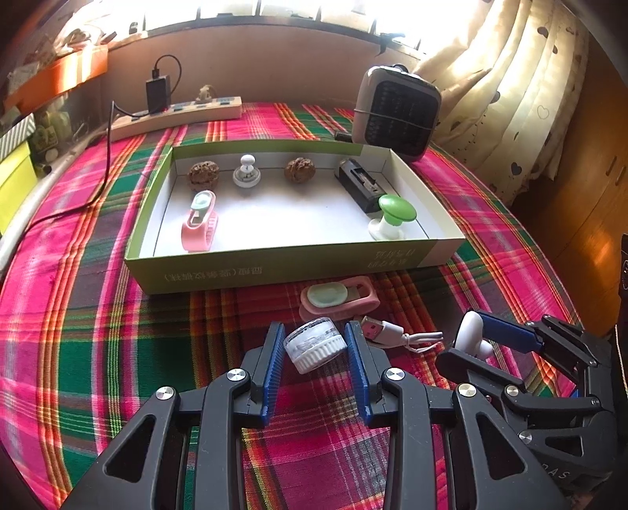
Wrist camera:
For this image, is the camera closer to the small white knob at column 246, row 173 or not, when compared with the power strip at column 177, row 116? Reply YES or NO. YES.
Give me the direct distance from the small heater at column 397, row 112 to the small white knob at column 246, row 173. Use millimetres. Roughly 212 millimetres.
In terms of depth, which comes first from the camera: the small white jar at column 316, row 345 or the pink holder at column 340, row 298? The small white jar.
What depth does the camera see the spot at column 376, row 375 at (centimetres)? Roughly 7.8 centimetres.
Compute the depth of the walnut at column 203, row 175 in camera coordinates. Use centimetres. Roughly 17.8 centimetres.
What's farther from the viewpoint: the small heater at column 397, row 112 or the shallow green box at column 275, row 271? The small heater.
